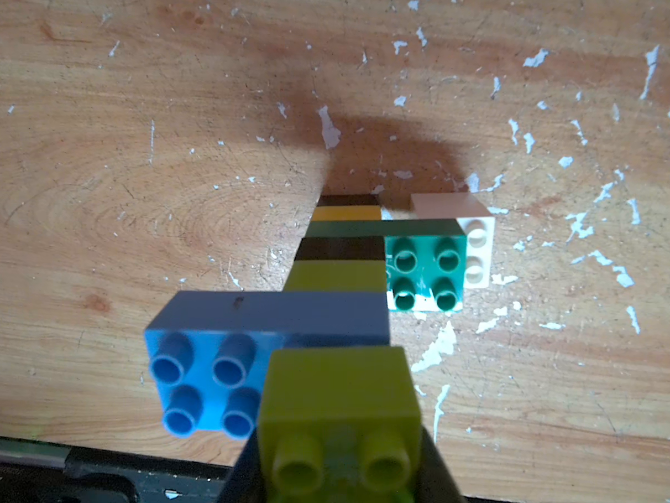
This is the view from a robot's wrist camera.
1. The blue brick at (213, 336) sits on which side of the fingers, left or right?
Left.
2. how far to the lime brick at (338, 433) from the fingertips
3.8cm.
